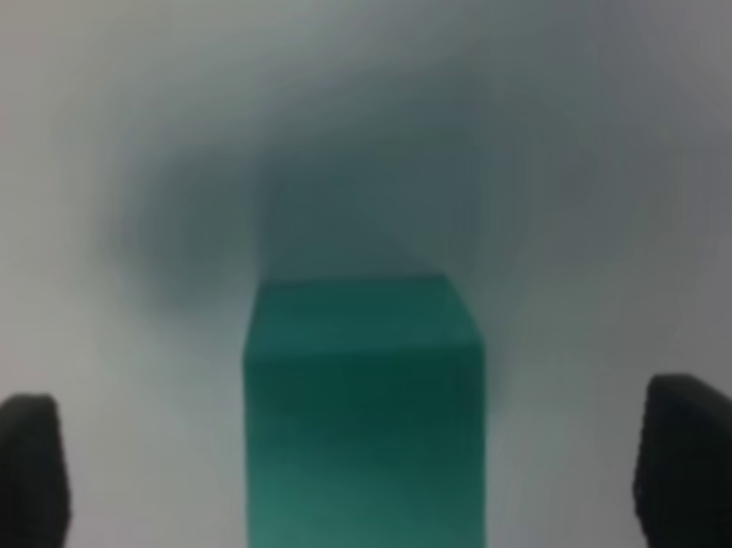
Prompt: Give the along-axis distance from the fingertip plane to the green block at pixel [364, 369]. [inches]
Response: approximately 0.5 inches

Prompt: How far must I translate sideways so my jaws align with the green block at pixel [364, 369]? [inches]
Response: right 0.2 inches

